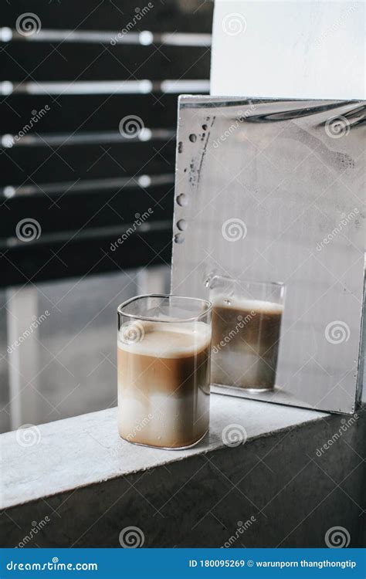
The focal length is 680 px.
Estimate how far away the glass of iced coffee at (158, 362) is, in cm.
91.9
